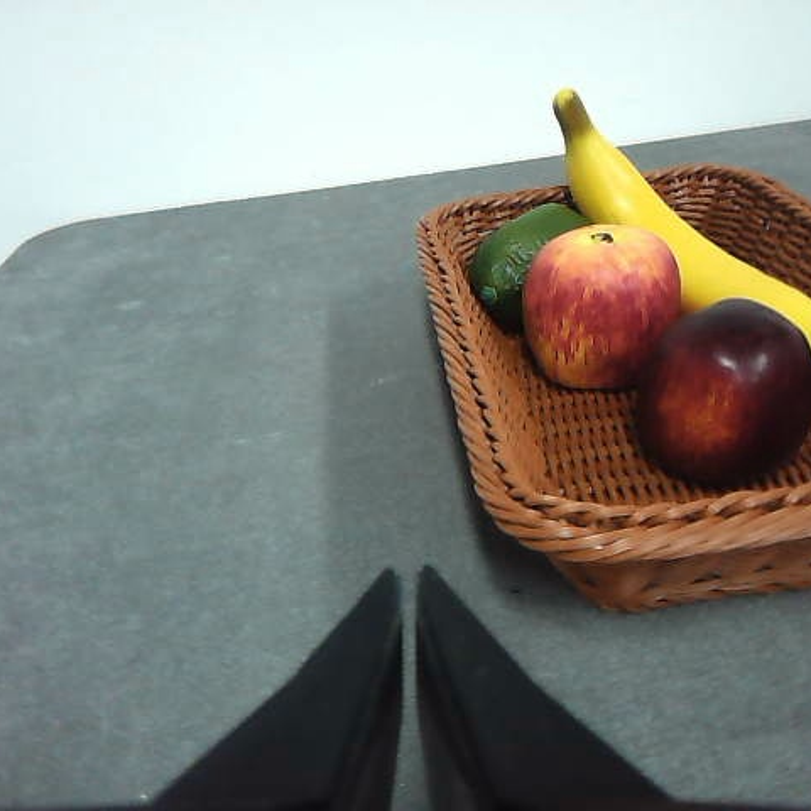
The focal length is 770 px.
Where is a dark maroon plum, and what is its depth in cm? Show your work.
Position in the image: (725, 391)
Edges: (686, 479), (770, 311)
Apparent size = √((770 - 686)² + (479 - 311)²) = 188 px
Actual size ≈ 6.7 cm
Distance from the camera = focal length · actual size / apparent size = 770 · 6.7 / 188 = 27.4 cm
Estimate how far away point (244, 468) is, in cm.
35.2
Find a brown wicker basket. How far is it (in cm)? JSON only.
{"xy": [668, 524], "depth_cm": 20.8}
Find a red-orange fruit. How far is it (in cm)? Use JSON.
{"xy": [600, 303], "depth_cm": 31.9}
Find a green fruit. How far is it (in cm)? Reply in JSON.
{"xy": [516, 255], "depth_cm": 38.4}
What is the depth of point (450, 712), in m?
0.086
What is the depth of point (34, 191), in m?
0.673
